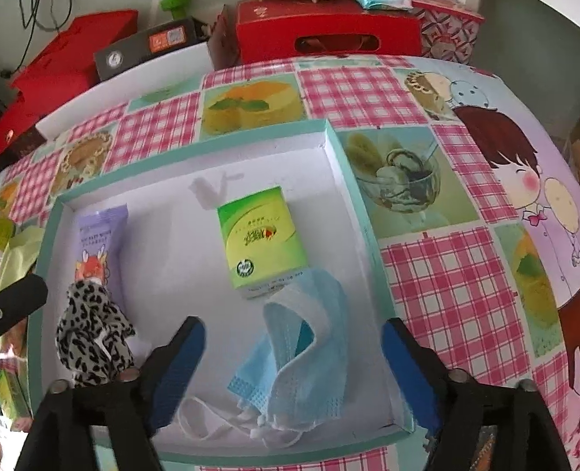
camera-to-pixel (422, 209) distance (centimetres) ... 20
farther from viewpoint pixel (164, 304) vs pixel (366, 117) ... pixel (366, 117)
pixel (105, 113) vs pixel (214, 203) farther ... pixel (105, 113)
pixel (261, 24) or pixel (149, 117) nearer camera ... pixel (149, 117)
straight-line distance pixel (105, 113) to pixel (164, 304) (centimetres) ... 34
